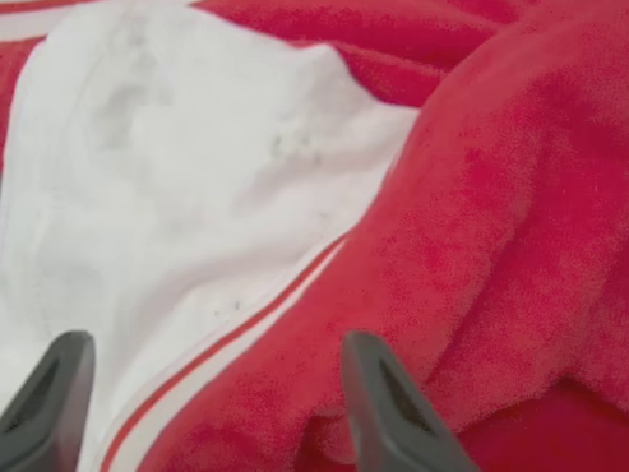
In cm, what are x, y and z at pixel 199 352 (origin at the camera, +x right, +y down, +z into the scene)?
(-2.4, 2.5, 13.0)

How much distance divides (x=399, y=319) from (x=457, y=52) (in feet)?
0.29

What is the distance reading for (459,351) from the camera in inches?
5.23

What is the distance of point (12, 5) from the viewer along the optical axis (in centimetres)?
19.7

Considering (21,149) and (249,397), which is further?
(21,149)

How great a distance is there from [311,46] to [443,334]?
83mm

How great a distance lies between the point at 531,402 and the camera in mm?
154

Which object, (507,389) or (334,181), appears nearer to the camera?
(507,389)

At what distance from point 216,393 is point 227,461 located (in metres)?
0.01

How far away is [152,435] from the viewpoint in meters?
0.12

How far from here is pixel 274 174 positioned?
0.491 feet

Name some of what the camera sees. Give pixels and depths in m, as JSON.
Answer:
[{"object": "garment", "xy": [547, 243], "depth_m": 0.138}]

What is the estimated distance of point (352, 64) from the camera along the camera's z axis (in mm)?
177

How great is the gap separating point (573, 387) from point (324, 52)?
102 mm

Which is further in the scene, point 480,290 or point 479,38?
point 479,38

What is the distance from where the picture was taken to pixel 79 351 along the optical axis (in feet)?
0.30

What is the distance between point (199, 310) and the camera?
0.14 metres

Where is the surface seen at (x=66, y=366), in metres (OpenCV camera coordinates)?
(-0.038, 0.020, 0.089)
